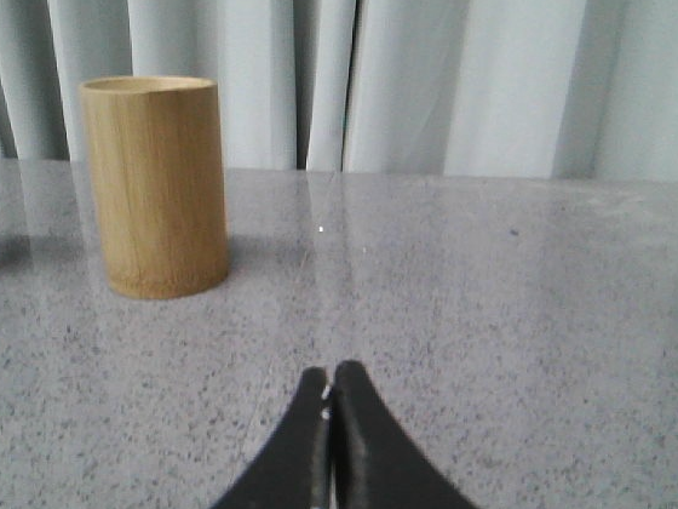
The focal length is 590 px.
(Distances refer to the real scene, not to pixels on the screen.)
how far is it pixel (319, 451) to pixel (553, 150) 64.0 centimeters.
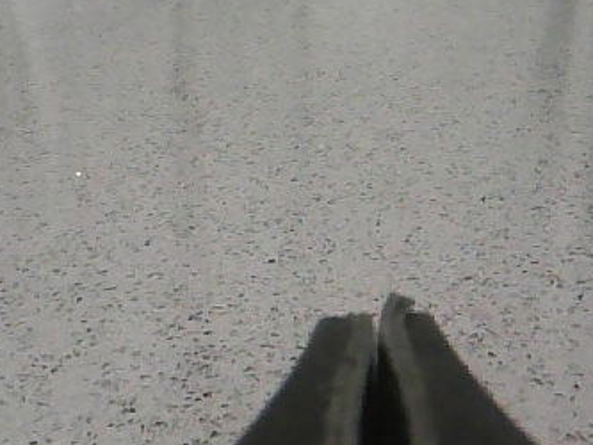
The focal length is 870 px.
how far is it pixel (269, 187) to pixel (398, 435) 26.6 centimeters.
